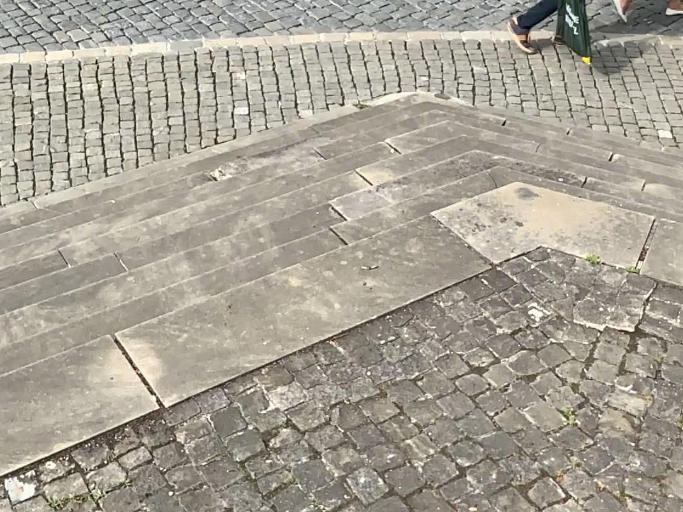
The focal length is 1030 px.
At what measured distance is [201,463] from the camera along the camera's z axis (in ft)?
8.75

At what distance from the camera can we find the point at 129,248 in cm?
418

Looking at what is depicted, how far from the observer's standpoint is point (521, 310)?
10.4 feet

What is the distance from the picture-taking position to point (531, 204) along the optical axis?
3.70 m

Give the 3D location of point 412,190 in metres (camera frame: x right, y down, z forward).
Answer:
(0.29, -0.26, 4.15)

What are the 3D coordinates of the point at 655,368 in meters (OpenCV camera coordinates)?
(0.89, 0.32, 2.95)

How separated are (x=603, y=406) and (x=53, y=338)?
1687mm

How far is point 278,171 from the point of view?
4.97 metres

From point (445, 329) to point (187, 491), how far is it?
3.06ft

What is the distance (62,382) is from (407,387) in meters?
0.97

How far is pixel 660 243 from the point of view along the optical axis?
3442 millimetres

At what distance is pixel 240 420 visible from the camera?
279 centimetres

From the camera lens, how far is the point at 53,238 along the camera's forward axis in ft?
15.5

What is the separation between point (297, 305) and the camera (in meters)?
3.16

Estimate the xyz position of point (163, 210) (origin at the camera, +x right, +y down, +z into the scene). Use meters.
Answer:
(-0.82, -0.21, 4.74)
